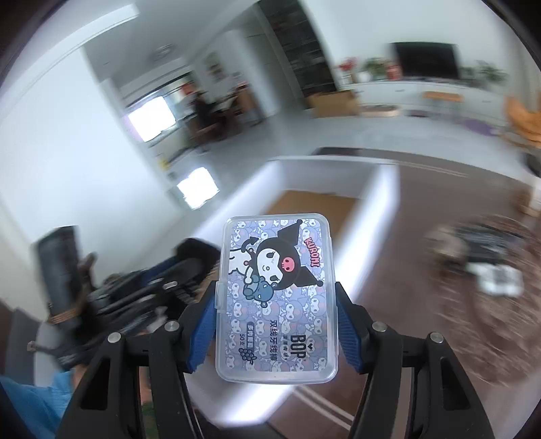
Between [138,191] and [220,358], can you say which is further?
[138,191]

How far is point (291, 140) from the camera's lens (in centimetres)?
250.3

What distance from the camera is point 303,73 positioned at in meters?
2.67

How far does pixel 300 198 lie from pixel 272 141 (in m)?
2.57

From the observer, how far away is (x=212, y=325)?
0.318 ft

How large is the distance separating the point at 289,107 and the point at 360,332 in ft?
14.96

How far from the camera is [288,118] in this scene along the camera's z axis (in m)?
3.36

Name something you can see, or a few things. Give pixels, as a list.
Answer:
- clear plastic case [277, 297]

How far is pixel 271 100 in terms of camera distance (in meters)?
3.74

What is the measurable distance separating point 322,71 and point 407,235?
329.0cm

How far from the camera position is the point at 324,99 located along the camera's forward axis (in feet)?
7.92

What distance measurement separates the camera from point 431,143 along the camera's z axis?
136.1 cm

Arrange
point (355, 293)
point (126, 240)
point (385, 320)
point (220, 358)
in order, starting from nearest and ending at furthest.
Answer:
point (220, 358) → point (385, 320) → point (355, 293) → point (126, 240)

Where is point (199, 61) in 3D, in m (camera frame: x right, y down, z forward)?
(-1.786, -4.093, 3.503)

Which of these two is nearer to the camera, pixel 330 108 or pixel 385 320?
pixel 385 320

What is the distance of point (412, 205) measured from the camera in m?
0.36

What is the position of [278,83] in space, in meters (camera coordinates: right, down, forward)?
(0.089, -3.090, 3.535)

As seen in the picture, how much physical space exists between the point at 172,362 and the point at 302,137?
2730 mm
